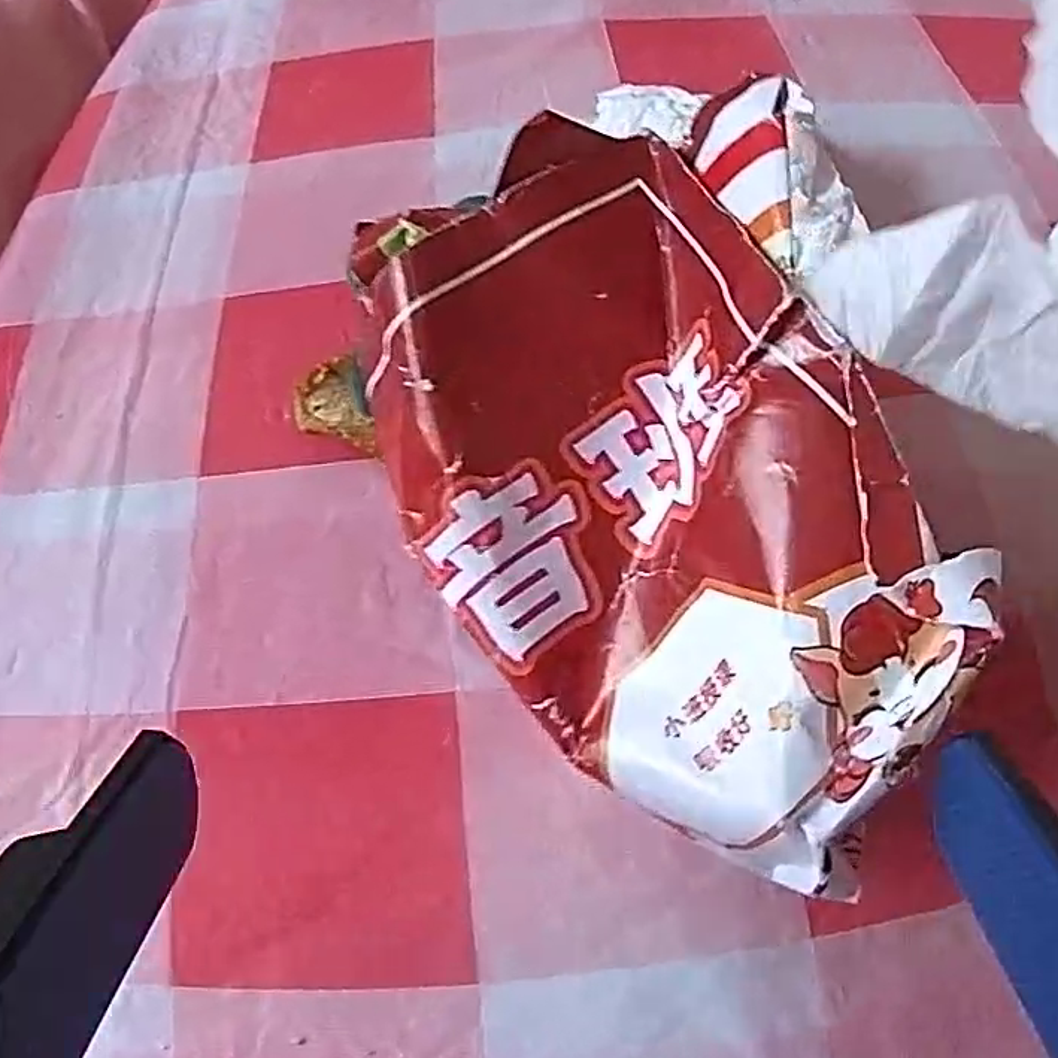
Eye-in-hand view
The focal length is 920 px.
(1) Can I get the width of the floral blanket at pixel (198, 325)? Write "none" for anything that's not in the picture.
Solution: none
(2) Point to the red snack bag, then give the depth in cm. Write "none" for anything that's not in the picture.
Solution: (657, 469), 13.9 centimetres
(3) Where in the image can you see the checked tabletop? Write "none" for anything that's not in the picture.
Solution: (329, 558)
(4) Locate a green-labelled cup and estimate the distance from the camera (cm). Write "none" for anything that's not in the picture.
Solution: none
